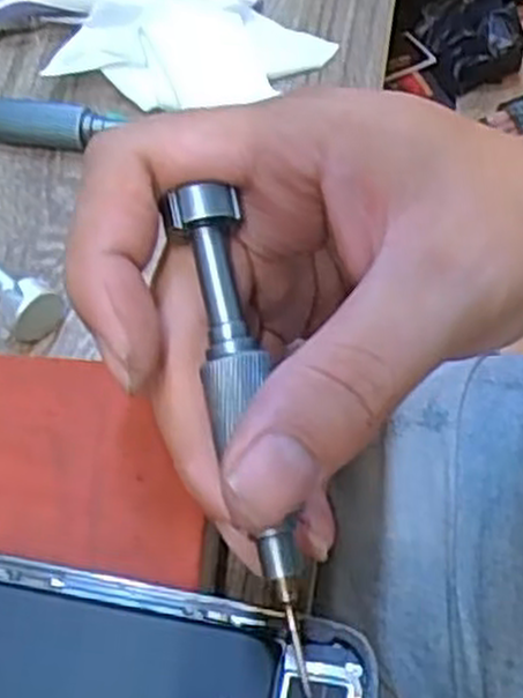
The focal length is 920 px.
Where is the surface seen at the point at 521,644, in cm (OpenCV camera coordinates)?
(11.6, 13.1, 41.5)

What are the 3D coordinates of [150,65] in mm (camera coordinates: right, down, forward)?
(-43, -111, 357)

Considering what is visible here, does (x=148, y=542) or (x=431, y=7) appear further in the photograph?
(x=431, y=7)

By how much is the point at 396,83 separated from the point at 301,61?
3.734ft

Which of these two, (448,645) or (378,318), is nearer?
(378,318)

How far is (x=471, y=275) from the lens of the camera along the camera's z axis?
19.0 centimetres

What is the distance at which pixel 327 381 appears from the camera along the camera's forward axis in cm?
18.1

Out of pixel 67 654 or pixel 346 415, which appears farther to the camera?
pixel 67 654

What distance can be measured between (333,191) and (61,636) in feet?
0.36

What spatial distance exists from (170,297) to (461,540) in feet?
0.91

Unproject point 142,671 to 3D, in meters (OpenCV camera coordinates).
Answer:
(-0.024, 0.066, 0.199)

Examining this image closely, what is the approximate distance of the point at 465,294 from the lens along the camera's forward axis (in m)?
0.19

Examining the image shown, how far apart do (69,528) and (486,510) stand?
10.48 inches

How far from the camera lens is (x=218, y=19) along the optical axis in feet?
1.22

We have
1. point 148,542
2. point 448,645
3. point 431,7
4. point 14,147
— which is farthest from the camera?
point 431,7

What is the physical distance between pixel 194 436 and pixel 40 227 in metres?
0.15

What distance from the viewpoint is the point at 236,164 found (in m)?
0.20

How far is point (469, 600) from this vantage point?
432 millimetres

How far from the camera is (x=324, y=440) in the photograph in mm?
180

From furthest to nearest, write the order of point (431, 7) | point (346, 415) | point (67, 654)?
1. point (431, 7)
2. point (67, 654)
3. point (346, 415)

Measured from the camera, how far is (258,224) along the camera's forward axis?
21.0 cm

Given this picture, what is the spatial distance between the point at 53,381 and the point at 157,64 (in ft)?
0.54

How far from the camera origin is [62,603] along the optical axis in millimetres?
207
